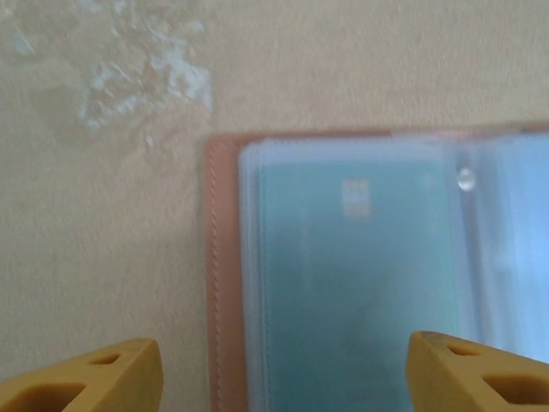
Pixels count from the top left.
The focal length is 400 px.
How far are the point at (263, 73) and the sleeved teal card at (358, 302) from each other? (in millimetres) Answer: 76mm.
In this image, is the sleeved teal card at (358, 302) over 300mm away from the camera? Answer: No.
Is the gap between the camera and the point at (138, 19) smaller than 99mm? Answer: No.
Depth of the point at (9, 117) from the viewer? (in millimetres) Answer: 121mm.
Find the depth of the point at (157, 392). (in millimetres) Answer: 92mm.
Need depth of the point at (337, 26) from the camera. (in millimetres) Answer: 132mm.
